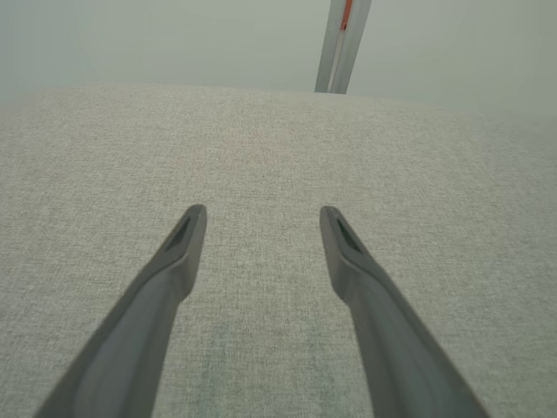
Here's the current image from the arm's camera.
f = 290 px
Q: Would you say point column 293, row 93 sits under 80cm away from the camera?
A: yes
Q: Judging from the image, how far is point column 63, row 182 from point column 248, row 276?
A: about 16.7cm
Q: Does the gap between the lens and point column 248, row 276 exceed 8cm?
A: yes
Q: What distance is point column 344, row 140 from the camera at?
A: about 28.5cm
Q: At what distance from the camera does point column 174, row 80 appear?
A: about 65.4cm
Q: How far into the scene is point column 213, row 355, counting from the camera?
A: about 14.0cm
